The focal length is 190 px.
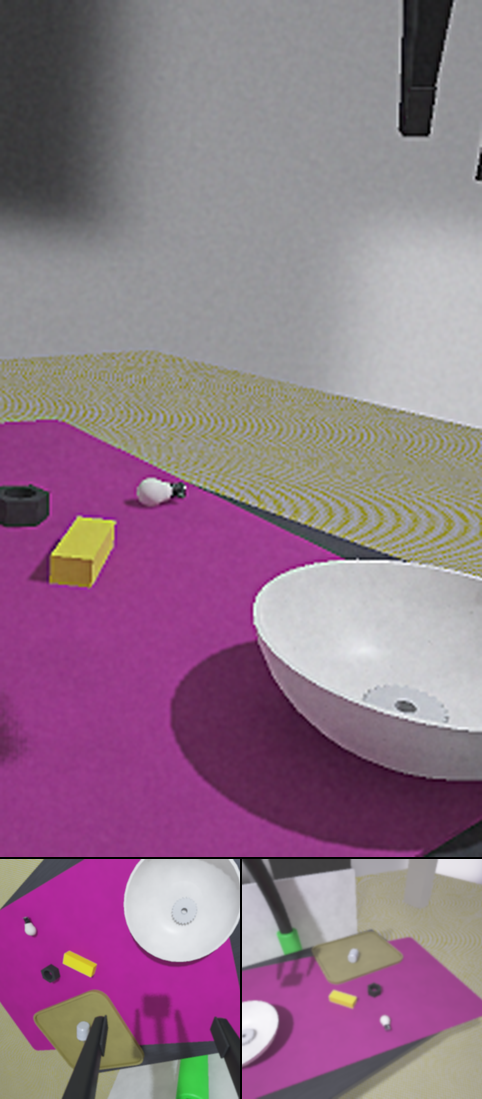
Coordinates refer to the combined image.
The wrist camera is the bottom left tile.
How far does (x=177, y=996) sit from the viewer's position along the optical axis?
406 millimetres

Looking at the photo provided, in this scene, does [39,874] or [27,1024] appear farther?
[27,1024]

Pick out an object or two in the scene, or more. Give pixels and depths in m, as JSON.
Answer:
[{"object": "bowl", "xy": [174, 884], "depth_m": 0.311}, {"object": "gear", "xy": [188, 906], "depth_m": 0.307}, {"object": "bulb", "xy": [29, 926], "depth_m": 0.443}, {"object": "nut", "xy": [48, 975], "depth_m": 0.504}, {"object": "plug", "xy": [82, 1031], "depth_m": 0.517}, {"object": "block", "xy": [79, 963], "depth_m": 0.437}]

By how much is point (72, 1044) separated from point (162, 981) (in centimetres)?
37.6

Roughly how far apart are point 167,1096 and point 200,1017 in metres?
0.37

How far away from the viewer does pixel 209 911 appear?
30.6 centimetres

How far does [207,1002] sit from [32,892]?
43.1 centimetres

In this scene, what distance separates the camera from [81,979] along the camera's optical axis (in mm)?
483

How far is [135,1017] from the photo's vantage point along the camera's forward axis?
0.48 meters

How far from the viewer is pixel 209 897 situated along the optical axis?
0.980ft

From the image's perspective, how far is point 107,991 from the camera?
0.47 meters

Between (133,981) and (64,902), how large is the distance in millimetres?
218

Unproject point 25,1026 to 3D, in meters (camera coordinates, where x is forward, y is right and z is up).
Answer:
(0.668, -0.313, -0.160)

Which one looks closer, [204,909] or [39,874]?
[204,909]

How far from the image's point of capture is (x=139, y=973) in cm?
41.5

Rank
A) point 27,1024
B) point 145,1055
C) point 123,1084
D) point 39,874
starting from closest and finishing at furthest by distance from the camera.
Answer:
point 39,874 → point 145,1055 → point 27,1024 → point 123,1084

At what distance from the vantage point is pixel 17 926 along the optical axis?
477mm

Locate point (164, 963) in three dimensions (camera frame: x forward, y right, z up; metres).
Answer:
(0.384, 0.089, 0.031)
